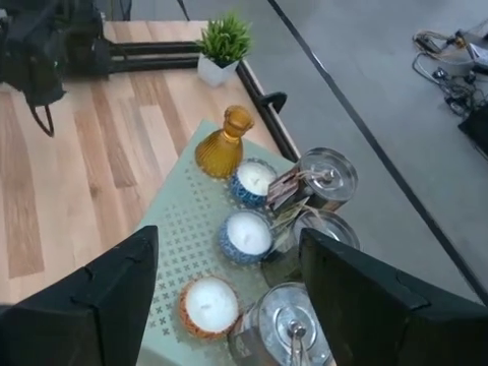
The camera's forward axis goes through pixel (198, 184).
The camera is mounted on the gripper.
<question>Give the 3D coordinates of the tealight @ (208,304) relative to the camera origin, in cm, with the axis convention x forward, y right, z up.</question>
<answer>(33.3, 1.1, -12.1)</answer>
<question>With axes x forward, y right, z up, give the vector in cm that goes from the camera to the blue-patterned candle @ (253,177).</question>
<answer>(42.8, 7.2, 0.9)</answer>
